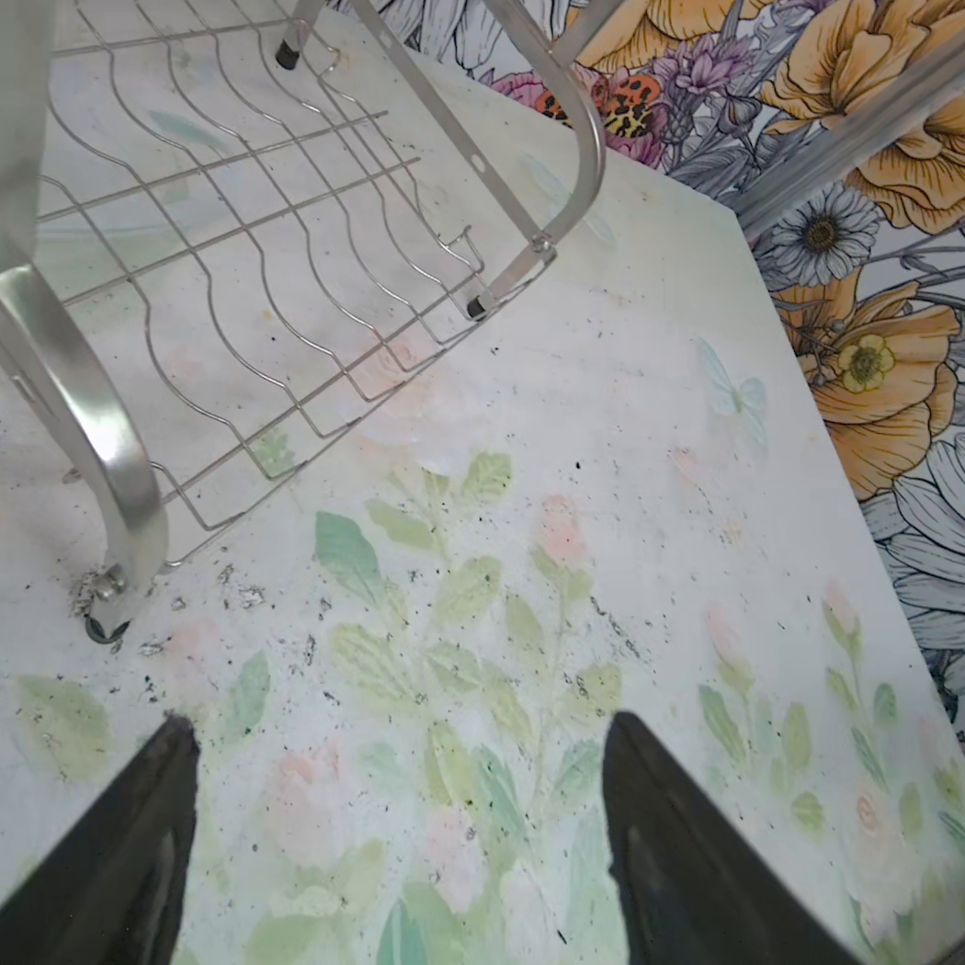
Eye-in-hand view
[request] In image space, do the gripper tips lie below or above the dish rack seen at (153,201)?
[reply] Below.
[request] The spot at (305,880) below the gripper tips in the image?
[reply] Yes.
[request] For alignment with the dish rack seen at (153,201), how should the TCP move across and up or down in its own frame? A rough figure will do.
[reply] Left: 14 centimetres, up: 3 centimetres.
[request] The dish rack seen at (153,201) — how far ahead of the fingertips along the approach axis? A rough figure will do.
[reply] 29 centimetres.
